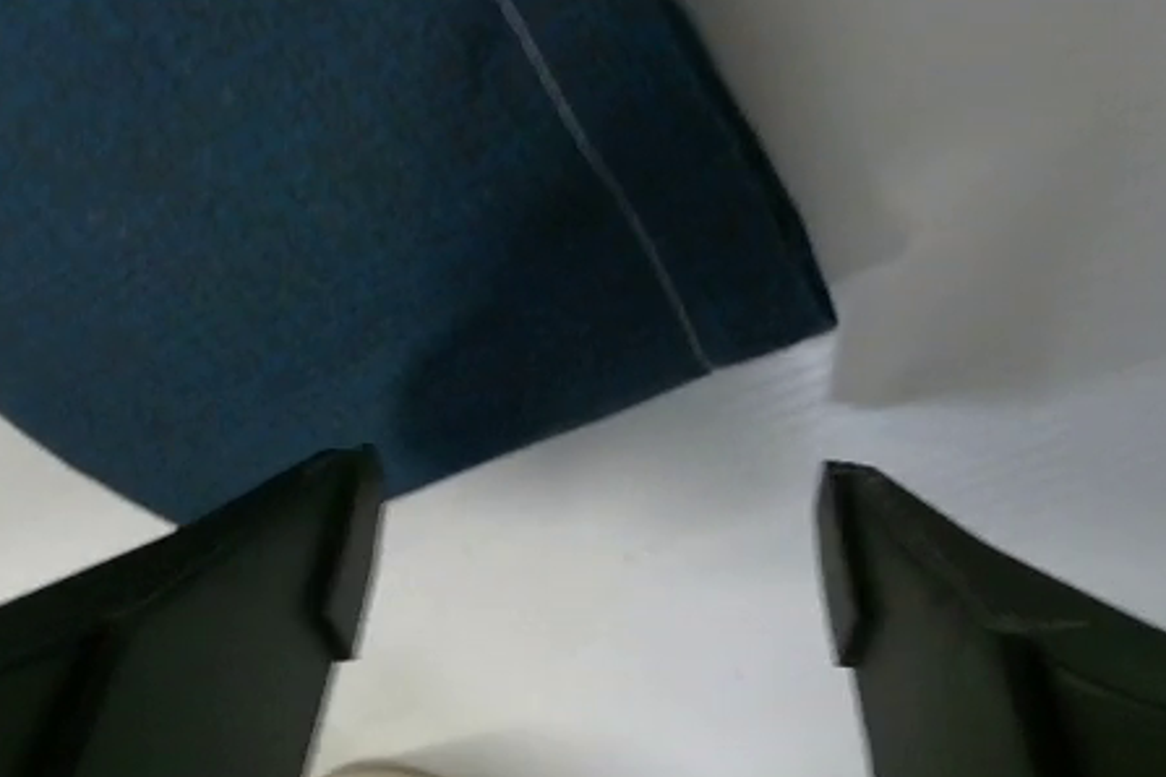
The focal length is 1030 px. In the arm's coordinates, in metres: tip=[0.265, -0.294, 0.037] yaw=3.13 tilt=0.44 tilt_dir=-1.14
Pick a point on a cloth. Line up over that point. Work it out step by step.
Cloth: at (264, 116)
Going straight down, the gripper lands at: (620, 415)
Gap right in the picture ≈ -0.049 m
Gap up in the picture ≈ 0.048 m
Picture right, in the arm's axes = (cos(yaw), sin(yaw)) = (cos(3.13), sin(3.13)) = (-1.000, 0.012)
Picture up, in the arm's axes = (-sin(yaw), cos(yaw)) = (-0.012, -1.000)
Move = gap right × picture right + gap up × picture up = -0.049 × (-1.000, 0.012) + 0.048 × (-0.012, -1.000) = (0.048, -0.049) m
Goal = tip + move = (0.265, -0.294) + (0.048, -0.049) = (0.313, -0.343) m
Length of the move = √(0.048² + (-0.049)²) = 0.069 m
Lined up to begin with (within 0.02 m)? 0.069 ≥ 0.02, so no
